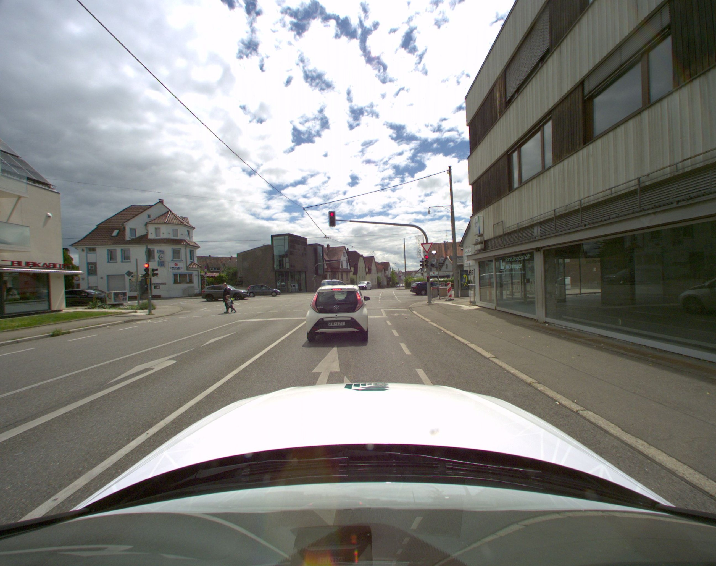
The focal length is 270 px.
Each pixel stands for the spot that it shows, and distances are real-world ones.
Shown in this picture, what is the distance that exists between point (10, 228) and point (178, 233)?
26742mm

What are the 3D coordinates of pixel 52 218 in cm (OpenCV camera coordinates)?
(-1893, -378, 1634)

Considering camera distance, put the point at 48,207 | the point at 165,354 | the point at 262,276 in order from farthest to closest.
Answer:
the point at 262,276 → the point at 48,207 → the point at 165,354

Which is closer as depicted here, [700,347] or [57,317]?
[700,347]

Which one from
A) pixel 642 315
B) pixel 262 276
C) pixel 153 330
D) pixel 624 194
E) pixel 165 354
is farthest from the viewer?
pixel 262 276

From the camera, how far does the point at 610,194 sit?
18.7 ft

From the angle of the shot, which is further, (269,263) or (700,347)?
(269,263)

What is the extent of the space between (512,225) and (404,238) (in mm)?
50670

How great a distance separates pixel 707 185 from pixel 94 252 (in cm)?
5190

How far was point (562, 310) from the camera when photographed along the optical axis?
31.5ft

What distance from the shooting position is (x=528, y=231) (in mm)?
8864

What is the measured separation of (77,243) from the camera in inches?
1388

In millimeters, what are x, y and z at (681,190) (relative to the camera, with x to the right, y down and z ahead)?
(5387, -1517, 4528)

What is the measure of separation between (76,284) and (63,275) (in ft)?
80.2

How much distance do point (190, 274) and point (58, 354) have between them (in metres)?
36.1

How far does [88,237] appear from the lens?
35997 millimetres

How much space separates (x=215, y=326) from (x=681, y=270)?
16699 millimetres

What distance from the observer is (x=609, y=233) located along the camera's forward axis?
5.64 metres

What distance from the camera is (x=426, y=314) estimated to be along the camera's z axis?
39.8 ft

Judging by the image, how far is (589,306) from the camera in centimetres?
1021

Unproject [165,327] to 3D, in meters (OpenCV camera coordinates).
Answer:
(-8.43, 1.93, 11.41)

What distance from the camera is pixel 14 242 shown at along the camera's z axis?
43.4 ft

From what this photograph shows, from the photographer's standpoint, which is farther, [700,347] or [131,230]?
[131,230]
